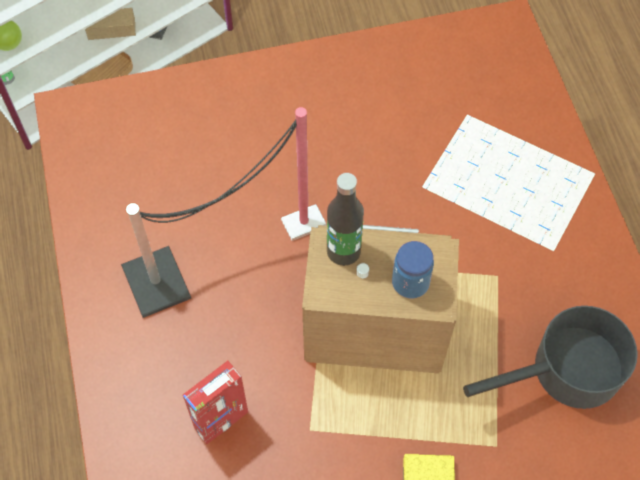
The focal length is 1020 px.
<question>Quick check: width of the jar (m)? Number only.</question>
<answer>0.06</answer>
<question>What length does the sheet of paper have (m)? Number only.</question>
<answer>0.29</answer>
<question>For the sheet of paper and the jar, which is farther from the camera?</question>
<answer>sheet of paper</answer>
